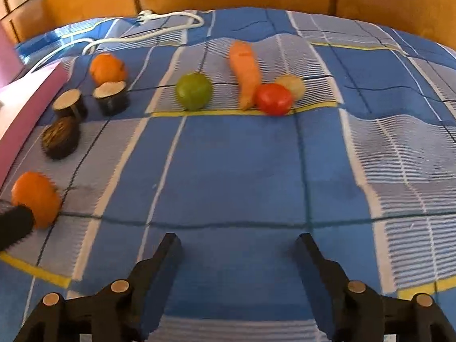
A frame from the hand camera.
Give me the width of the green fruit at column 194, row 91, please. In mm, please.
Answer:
33 millimetres
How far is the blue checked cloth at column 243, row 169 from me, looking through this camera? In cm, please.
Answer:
16.2 centimetres
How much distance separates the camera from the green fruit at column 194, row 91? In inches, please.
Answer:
7.7 inches
